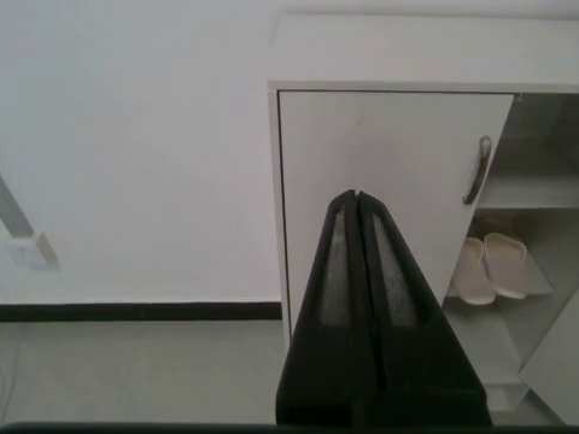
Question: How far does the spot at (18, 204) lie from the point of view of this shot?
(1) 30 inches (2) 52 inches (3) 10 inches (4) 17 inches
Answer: 1

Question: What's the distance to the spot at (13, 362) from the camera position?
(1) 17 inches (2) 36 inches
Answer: 2

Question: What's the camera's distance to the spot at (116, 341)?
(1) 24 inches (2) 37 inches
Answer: 2

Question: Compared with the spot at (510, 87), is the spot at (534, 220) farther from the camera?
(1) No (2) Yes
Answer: 2

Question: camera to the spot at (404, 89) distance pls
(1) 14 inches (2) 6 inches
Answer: 1

